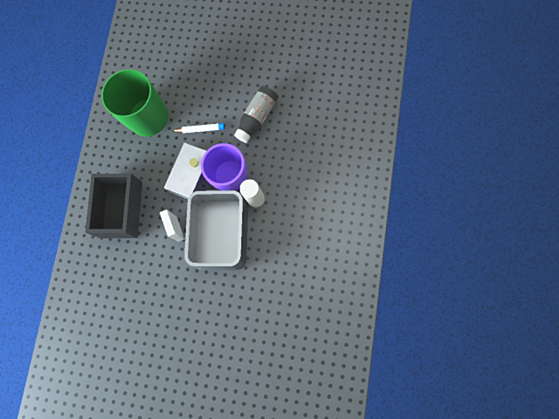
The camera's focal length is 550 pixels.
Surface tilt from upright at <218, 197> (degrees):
3°
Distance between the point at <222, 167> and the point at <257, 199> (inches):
4.8 in
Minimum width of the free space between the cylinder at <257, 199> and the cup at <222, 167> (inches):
0.5 in
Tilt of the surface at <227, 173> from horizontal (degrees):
0°
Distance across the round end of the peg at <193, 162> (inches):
0.7 in
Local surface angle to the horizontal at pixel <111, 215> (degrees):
0°
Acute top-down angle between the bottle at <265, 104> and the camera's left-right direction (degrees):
59°
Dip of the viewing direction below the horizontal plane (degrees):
75°
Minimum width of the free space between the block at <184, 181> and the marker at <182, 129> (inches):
1.3 in
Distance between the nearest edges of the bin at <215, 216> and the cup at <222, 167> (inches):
0.2 in
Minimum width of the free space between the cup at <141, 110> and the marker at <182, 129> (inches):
0.8 in
